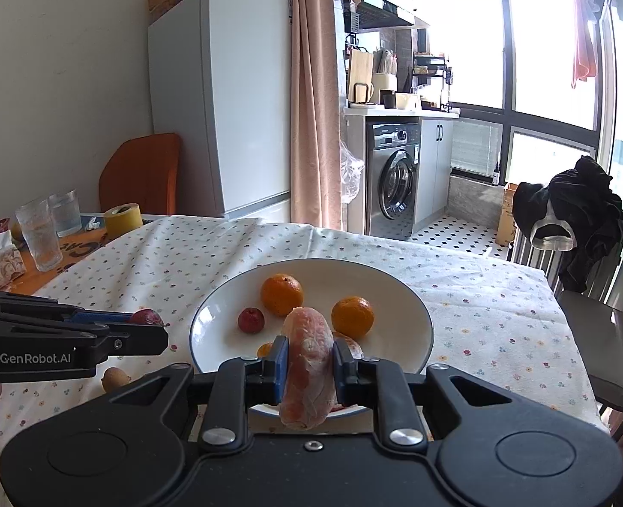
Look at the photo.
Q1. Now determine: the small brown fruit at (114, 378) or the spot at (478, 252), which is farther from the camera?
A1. spot at (478, 252)

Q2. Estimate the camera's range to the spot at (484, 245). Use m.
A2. 2.129

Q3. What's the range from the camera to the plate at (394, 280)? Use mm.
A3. 316

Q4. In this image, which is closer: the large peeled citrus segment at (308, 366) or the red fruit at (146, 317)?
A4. large peeled citrus segment

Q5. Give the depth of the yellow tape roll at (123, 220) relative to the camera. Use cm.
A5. 54.5

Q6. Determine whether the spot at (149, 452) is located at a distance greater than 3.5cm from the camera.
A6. yes

